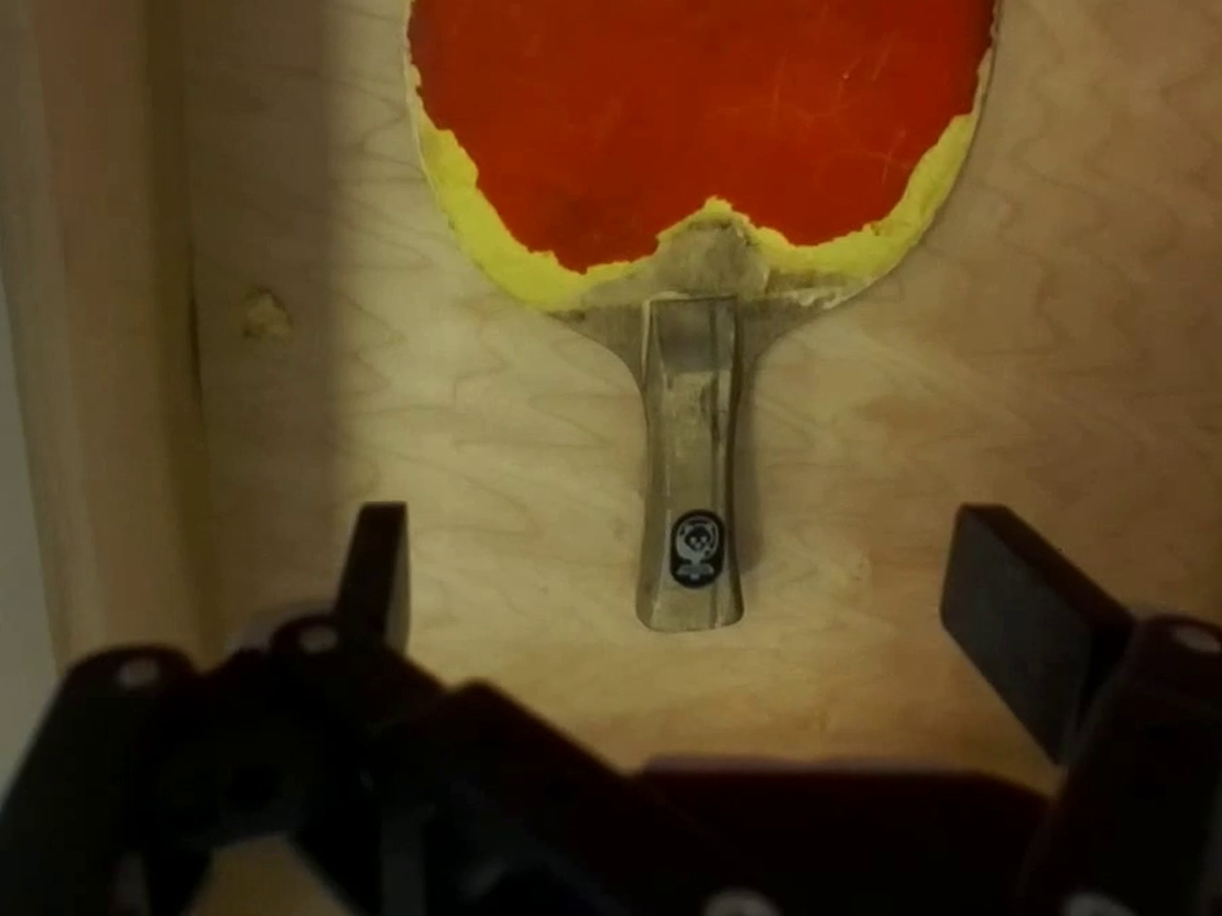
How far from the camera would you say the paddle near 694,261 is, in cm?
Maybe 26.8cm.
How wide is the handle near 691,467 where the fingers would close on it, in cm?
2.5cm, roughly.
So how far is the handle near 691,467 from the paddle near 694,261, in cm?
I'd say 5.9cm.
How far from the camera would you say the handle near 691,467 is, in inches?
The camera is 11.3in from the handle near 691,467.
